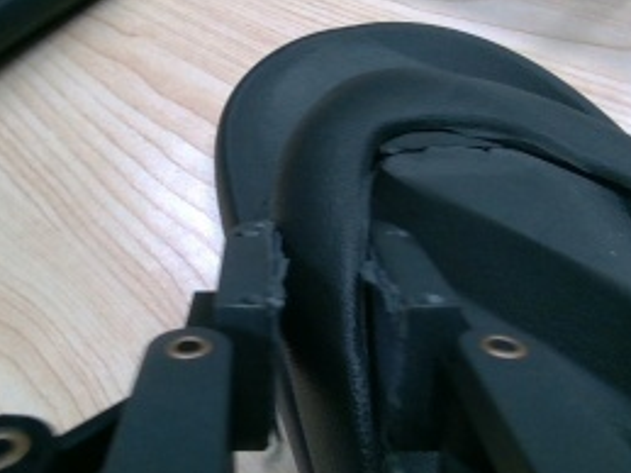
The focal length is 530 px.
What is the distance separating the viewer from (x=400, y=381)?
7.5cm

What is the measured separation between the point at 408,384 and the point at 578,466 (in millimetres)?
26

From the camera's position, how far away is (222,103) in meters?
0.20

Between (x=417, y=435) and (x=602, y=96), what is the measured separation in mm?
151

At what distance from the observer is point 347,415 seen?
0.08m

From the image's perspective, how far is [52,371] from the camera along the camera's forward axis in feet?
0.50

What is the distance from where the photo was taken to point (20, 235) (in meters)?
0.18

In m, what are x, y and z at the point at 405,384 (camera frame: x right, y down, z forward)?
(0.012, 0.020, 0.075)

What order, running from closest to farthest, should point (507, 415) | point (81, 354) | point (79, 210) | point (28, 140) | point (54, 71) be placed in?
point (507, 415)
point (81, 354)
point (79, 210)
point (28, 140)
point (54, 71)

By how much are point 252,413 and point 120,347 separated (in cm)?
9.4

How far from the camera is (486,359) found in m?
0.07

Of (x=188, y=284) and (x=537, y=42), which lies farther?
(x=537, y=42)

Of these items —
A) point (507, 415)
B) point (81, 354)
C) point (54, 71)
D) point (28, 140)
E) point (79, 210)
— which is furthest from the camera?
point (54, 71)

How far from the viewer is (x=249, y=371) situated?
74 millimetres

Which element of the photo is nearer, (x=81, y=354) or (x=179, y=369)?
(x=179, y=369)

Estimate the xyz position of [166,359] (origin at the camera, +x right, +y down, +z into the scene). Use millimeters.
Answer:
(-19, 16, 65)

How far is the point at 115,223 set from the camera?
0.18 metres

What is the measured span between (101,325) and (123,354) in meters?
0.01

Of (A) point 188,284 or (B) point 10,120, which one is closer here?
(A) point 188,284

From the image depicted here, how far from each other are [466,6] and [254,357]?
7.46 inches

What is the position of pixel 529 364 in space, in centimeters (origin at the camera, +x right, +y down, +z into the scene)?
(2.6, 1.6, 6.7)

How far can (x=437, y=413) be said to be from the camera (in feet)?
0.25

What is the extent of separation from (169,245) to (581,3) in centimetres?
17.6
